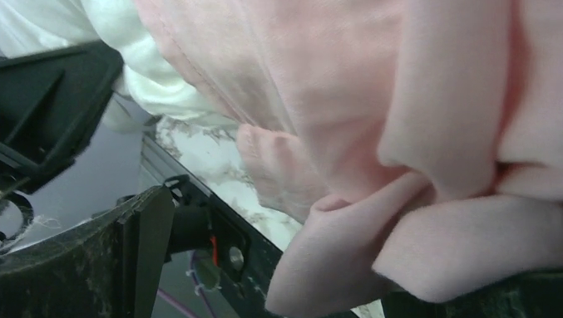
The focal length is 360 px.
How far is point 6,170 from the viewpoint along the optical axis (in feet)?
0.64

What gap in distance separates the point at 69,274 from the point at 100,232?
17 mm

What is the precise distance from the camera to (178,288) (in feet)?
2.01

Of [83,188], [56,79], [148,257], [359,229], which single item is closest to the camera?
[359,229]

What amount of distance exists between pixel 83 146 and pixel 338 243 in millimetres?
191

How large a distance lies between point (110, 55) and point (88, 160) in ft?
1.84

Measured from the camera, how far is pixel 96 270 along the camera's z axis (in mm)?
89

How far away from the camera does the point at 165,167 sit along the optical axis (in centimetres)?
64.4

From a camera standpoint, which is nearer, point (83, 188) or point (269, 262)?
point (269, 262)

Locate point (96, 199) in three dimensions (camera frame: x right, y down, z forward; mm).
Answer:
(-365, 81, 711)

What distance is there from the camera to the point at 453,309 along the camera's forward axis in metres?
0.07

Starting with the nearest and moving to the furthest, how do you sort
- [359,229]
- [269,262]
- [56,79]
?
[359,229] → [56,79] → [269,262]

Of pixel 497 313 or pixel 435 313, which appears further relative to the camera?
pixel 435 313

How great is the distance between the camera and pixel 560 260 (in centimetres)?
6.0

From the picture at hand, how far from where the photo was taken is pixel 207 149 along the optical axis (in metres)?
0.52

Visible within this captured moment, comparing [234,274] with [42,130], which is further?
[234,274]

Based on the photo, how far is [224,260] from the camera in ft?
1.60

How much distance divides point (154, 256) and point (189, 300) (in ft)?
1.67

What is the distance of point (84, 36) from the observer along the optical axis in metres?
0.20

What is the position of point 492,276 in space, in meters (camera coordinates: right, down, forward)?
(0.034, 0.019, 0.059)

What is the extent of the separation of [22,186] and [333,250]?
0.19m

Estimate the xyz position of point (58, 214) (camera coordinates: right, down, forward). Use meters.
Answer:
(-0.420, 0.105, 0.676)
